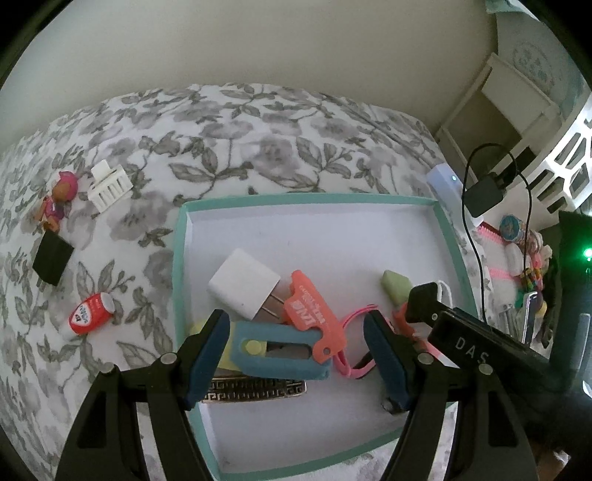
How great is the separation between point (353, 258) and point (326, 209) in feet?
0.185

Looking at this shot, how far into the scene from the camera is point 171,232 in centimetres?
19.4

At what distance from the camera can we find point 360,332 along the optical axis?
189mm

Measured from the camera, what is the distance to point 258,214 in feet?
0.697

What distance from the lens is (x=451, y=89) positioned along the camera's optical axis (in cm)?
33.3

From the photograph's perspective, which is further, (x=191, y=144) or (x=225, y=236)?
(x=191, y=144)

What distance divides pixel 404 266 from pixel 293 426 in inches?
7.58

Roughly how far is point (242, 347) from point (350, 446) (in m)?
0.140

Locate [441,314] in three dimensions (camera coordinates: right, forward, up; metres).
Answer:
(0.094, 0.120, -0.038)

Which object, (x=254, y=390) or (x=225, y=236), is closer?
(x=254, y=390)

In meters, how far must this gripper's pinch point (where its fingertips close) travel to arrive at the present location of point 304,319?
0.028

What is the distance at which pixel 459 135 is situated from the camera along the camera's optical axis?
39.1 cm

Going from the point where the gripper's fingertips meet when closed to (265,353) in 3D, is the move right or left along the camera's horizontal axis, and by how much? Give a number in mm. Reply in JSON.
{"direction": "left", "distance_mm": 20}

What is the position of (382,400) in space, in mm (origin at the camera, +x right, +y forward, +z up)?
(80, 167, -135)

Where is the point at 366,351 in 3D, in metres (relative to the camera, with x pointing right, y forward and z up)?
(0.064, 0.183, -0.087)

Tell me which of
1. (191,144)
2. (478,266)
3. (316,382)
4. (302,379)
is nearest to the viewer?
(302,379)

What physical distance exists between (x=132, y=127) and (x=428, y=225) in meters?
0.447

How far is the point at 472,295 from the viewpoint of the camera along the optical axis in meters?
0.202

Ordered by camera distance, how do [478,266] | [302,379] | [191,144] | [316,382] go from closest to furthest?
[302,379] → [316,382] → [191,144] → [478,266]

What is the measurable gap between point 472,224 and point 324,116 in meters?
0.285

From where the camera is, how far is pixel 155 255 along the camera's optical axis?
18.3 cm

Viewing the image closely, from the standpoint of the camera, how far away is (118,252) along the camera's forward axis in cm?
17.5

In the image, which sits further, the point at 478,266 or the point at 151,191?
the point at 478,266

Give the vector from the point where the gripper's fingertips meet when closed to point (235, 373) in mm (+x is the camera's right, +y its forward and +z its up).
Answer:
(-44, 19, -55)

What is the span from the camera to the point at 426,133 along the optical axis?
38.1 cm

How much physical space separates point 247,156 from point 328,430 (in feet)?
0.959

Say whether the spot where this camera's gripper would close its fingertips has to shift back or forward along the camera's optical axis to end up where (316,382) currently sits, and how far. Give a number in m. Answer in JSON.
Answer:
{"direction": "forward", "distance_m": 0.036}
